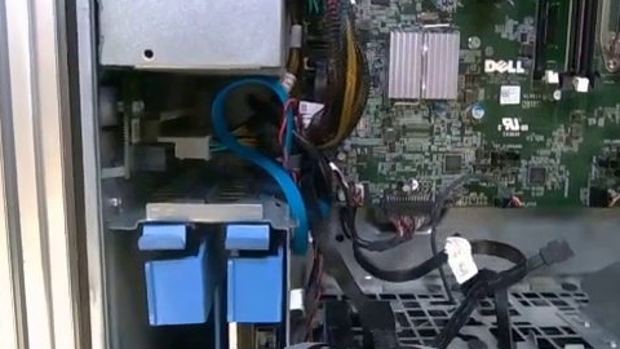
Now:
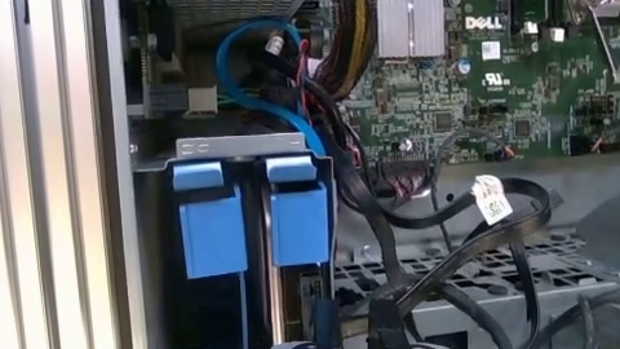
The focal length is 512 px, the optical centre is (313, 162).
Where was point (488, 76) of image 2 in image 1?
[505, 121]
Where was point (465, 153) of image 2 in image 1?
[474, 196]
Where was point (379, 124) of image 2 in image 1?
[386, 162]
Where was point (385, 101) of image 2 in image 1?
[394, 140]
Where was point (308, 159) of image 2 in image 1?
[265, 229]
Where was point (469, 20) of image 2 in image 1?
[489, 63]
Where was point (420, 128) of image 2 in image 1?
[428, 169]
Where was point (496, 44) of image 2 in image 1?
[516, 89]
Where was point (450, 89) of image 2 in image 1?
[462, 132]
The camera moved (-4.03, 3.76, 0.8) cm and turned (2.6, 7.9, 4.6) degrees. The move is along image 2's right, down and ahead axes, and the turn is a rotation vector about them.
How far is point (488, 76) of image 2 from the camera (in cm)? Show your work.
Same point in image 1: (505, 121)
Lens distortion: small
With the camera's turn undone = (505, 121) rotated by (-2.6, -7.9, -4.6) degrees = (425, 134)
Parallax in x = 425 - 488 = -63 px
Pixels from centre = 425 - 313 = 112 px
Depth = (focal length * move right - pixels from centre * move ahead) / parallax = (512 * (-4.03) - 112 * 0.8) / (-63) = (-2063.36 - 89.6) / (-63) = -2152.96 / (-63) = 34.2 cm
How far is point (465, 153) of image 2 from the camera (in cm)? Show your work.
Same point in image 1: (474, 196)
Lens distortion: small
With the camera's turn undone = (474, 196) rotated by (-2.6, -7.9, -4.6) degrees = (403, 208)
Parallax in x = 403 - 465 = -62 px
Pixels from centre = 403 - 313 = 90 px
Depth = (focal length * move right - pixels from centre * move ahead) / parallax = (512 * (-4.03) - 90 * 0.8) / (-62) = (-2063.36 - 72) / (-62) = -2135.36 / (-62) = 34.4 cm
